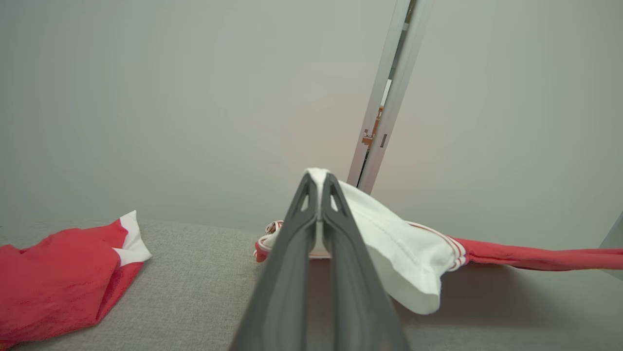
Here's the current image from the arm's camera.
Question: Is point 226,215 more remote from the camera than point 555,215?
Answer: Nope.

Question: What is the Euclidean distance between point 527,57 and point 555,215? Answer in a sentence.
Answer: The Euclidean distance from point 527,57 to point 555,215 measures 530 mm.

Question: Point 527,57 nearer to the lens than point 232,311?
Answer: Nope.

Question: Distance of point 495,39 relative to point 205,288? Answer in a sentence.
Answer: The distance from point 205,288 to point 495,39 is 748 mm.

Question: What is the distance between the camera and point 205,288? Answer in a sentence.
Answer: The camera is separated from point 205,288 by 223 mm.

Question: Tell me the distance between the camera and point 495,39. Answer in a sentence.
Answer: The distance between the lens and point 495,39 is 535 mm.

Question: Looking at this photo, what's the depth of point 93,40? Answer in a sentence.
Answer: From where the picture was taken, point 93,40 is about 460 mm away.

